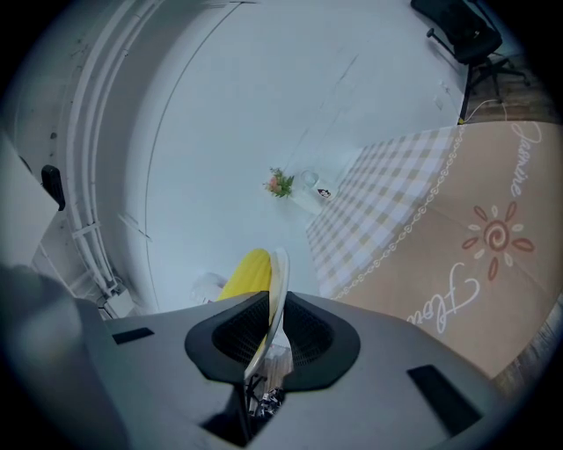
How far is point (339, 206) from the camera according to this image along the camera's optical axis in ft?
1.94

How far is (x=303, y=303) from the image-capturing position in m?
0.08

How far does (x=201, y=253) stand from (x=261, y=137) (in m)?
1.08

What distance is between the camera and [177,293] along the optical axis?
1.49m

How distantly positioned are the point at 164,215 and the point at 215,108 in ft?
3.23

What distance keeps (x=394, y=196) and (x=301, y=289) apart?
3.522 ft

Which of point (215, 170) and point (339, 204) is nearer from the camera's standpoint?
point (339, 204)

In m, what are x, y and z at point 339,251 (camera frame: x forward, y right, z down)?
(0.415, 0.202, 0.089)

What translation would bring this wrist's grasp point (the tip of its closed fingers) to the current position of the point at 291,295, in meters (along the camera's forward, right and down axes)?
(-0.013, 0.017, 0.001)

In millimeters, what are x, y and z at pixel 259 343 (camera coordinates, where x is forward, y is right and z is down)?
(89, -16, 100)

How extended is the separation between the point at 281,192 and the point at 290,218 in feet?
0.69

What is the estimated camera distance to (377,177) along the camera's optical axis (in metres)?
0.40

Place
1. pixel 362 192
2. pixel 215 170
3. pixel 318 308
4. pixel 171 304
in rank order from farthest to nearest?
pixel 171 304
pixel 215 170
pixel 362 192
pixel 318 308

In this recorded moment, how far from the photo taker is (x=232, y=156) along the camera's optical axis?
0.75m

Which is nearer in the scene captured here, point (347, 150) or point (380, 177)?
point (380, 177)

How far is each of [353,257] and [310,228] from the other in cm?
47.2

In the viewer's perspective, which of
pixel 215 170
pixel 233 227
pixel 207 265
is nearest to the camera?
pixel 215 170

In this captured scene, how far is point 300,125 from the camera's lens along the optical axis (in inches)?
24.87

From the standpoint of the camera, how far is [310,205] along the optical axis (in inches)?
29.78

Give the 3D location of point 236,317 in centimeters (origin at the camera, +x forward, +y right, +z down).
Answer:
(6.5, -2.4, 5.3)

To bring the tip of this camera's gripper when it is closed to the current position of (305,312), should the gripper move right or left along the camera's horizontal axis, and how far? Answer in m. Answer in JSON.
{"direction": "right", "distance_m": 0.024}

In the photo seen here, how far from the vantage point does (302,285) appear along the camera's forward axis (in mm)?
1099

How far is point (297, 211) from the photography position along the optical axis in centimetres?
84.3

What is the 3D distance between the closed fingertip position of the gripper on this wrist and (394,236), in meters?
0.29

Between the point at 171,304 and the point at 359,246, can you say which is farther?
the point at 171,304

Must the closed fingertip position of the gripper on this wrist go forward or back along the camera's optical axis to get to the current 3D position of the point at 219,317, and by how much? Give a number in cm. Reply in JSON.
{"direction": "back", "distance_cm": 4.7}

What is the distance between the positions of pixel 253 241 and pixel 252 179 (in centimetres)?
44.9
